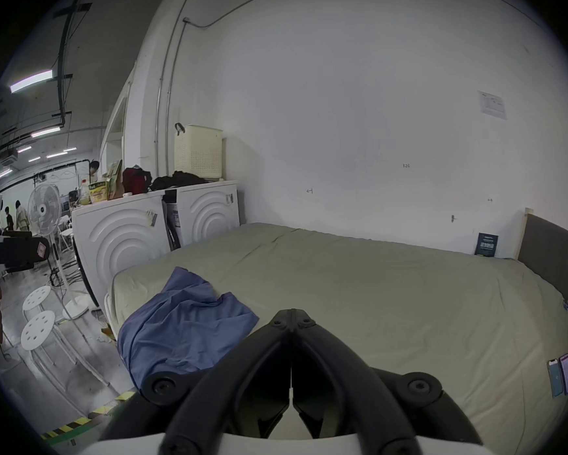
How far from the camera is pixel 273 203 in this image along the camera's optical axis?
148.8 centimetres

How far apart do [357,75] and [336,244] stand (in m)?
1.139

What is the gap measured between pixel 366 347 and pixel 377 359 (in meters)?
0.043

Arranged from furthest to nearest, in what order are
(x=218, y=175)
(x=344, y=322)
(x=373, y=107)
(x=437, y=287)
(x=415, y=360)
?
(x=218, y=175), (x=373, y=107), (x=437, y=287), (x=344, y=322), (x=415, y=360)

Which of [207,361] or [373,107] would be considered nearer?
[207,361]

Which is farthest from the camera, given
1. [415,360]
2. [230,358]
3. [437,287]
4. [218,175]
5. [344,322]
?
[218,175]

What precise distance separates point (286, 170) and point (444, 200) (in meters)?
1.112

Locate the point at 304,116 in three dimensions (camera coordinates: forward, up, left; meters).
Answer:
(1.180, 0.798, -0.140)

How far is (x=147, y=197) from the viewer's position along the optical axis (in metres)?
0.857

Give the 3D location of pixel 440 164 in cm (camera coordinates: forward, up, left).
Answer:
(79.6, 38.6, -92.2)

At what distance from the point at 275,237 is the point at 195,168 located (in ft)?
2.913

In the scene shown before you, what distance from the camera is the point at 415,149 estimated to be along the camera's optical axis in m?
0.863

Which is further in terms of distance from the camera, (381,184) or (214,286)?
(381,184)

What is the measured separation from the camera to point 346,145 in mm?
1085

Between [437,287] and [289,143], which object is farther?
[289,143]

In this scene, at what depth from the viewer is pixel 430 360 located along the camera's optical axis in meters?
0.249

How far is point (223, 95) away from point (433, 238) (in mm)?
2179

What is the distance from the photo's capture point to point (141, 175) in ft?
2.720

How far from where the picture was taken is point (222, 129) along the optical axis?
1.615 m

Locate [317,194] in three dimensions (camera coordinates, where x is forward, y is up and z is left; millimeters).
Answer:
(1272, 235, -233)

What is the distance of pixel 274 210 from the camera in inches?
58.96

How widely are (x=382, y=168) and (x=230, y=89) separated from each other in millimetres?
1582

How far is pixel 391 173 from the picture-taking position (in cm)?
98.1
